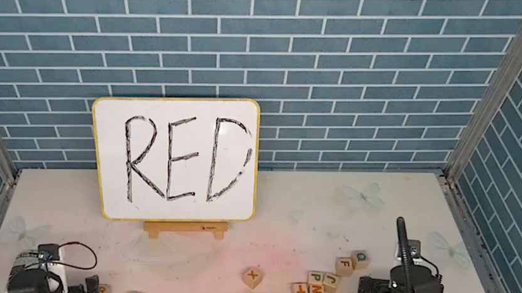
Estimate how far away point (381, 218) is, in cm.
117.2
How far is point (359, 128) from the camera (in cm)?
116.9
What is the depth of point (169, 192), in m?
1.044
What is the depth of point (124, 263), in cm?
105.9
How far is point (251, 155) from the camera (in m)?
1.007
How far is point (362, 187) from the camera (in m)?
1.218
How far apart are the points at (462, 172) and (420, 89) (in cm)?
30.6
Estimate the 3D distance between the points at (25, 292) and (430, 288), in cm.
59.5
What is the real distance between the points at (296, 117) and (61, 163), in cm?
63.2
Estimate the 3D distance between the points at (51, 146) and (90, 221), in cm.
24.8
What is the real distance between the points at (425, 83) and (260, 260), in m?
0.555
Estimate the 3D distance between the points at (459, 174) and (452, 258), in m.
0.295
